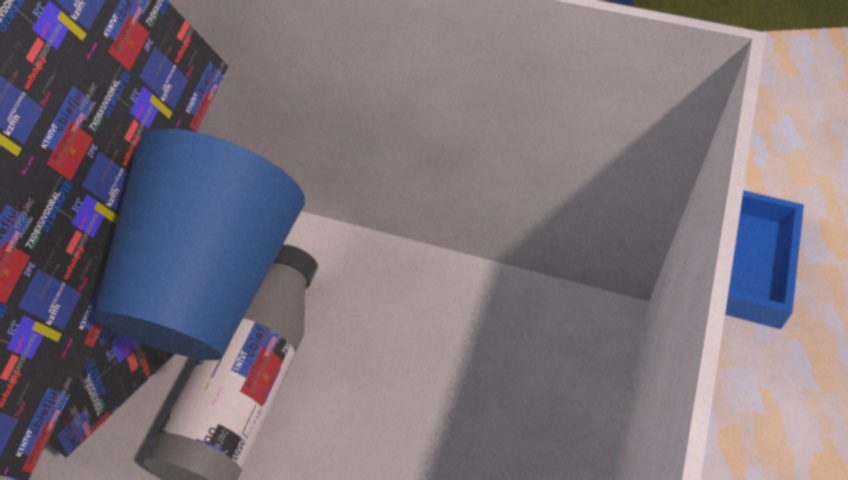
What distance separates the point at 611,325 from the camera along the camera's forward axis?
1.698 ft

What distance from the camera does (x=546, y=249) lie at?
1.695ft

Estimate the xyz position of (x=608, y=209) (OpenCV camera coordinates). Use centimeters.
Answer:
(10.3, -1.7, 46.6)

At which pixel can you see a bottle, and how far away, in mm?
(237,381), 451 mm

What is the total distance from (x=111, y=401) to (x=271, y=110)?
18.5 centimetres

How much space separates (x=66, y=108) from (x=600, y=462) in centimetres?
32.9

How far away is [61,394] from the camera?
0.36m

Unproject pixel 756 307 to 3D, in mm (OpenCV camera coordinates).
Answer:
(201, 41, 506)

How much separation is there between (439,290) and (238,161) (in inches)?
8.81

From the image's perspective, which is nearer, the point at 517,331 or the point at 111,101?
the point at 111,101

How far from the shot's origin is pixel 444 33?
1.312 ft

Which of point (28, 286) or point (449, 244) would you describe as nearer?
point (28, 286)

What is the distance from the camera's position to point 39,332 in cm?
34.4

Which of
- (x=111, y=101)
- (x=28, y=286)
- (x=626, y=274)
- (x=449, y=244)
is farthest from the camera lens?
(x=449, y=244)

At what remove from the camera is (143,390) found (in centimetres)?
50.0

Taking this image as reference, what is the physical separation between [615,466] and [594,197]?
0.15m

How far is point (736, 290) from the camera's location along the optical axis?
1.737ft

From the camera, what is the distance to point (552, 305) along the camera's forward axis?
0.53 metres
